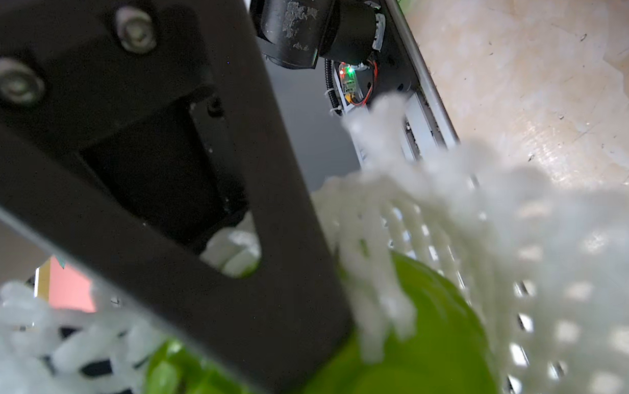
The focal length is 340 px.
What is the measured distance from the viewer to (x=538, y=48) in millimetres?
255

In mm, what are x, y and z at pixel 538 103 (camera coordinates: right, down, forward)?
(165, -63, 254)

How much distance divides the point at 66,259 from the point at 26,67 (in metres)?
0.032

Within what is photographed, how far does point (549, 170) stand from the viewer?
0.246 metres

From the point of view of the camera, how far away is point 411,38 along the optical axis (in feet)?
1.195

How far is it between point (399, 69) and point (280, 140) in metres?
0.340

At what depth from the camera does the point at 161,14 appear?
0.217 ft

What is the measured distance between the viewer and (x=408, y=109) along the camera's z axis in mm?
365

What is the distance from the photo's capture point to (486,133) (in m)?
0.289

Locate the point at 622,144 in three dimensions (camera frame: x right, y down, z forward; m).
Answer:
(0.191, -0.029, 0.211)

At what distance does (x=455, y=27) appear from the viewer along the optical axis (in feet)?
1.041

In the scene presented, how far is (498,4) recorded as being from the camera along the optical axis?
283 millimetres

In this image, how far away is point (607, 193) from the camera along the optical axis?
21.0 centimetres

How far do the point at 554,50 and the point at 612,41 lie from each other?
0.033 m

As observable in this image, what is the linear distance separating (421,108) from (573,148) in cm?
14.5

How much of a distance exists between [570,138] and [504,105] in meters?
0.056

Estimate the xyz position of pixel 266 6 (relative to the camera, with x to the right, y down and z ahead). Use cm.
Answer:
(-4.4, -16.2, 32.4)

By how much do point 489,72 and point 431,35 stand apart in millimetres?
80
